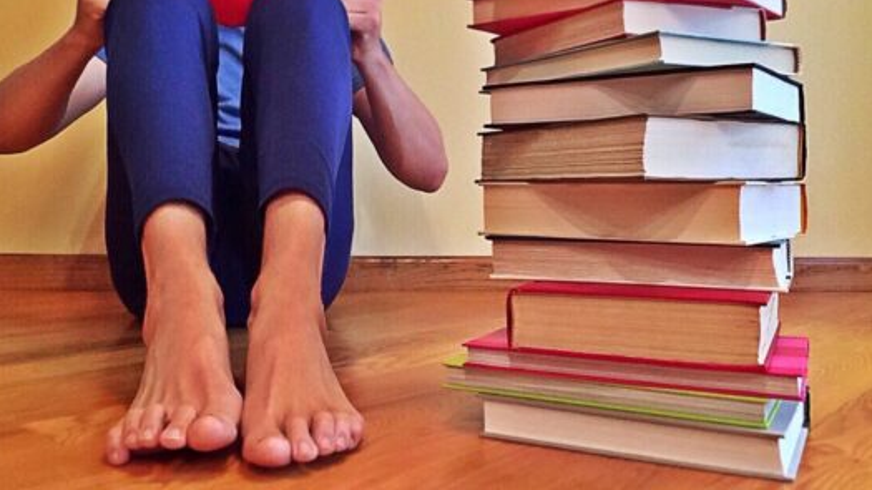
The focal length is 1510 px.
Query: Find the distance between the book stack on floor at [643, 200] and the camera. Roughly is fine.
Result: ~1021 millimeters
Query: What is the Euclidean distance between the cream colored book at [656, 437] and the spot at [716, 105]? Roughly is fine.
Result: ~227 millimeters
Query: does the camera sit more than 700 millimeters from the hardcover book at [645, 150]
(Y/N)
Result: Y
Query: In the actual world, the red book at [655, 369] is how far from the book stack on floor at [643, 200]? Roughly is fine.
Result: ~114 millimeters
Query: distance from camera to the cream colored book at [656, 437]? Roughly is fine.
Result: ~1021 millimeters
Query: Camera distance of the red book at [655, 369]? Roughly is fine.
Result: ~1013 millimeters
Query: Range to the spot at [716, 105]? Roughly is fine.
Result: ~1001 millimeters
